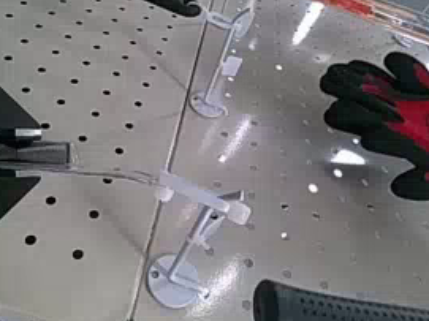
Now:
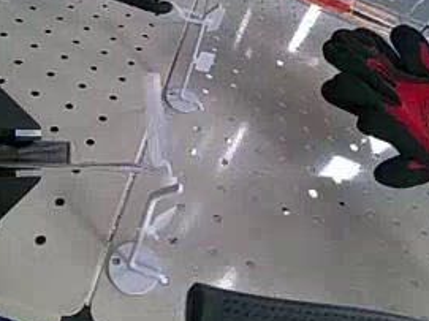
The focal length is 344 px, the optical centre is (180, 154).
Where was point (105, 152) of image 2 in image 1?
[135, 161]
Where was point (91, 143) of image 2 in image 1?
[119, 151]
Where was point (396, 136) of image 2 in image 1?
moved
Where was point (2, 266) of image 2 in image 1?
[42, 283]
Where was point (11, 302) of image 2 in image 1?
[54, 320]
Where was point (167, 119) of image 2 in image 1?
[192, 125]
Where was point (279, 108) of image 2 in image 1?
[302, 110]
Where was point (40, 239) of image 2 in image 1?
[77, 253]
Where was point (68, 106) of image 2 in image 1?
[94, 114]
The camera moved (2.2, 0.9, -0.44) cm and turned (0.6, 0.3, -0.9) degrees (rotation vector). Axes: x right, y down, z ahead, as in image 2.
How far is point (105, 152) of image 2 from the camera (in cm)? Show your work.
In image 1: (135, 161)
Lens distortion: small
Without the rotation = (135, 161) rotated by (-0.6, -0.3, 0.9) degrees = (133, 164)
Shift in x = 133 - 105 = 28 px
Pixels from centre = 133 - 180 = -47 px
Depth = (focal length · move right - pixels from centre · move ahead) / shift = (344 · 2.2 - (-47) · (-0.44)) / 28 = (756.8 - 20.68) / 28 = 736.12 / 28 = 26.3 cm
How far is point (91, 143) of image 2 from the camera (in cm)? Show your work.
In image 1: (119, 151)
Lens distortion: small
Without the rotation = (119, 151) rotated by (-0.6, -0.3, 0.9) degrees = (117, 154)
Shift in x = 117 - 91 = 26 px
Pixels from centre = 117 - 180 = -63 px
Depth = (focal length · move right - pixels from centre · move ahead) / shift = (344 · 2.2 - (-63) · (-0.44)) / 26 = (756.8 - 27.72) / 26 = 729.08 / 26 = 28.0 cm
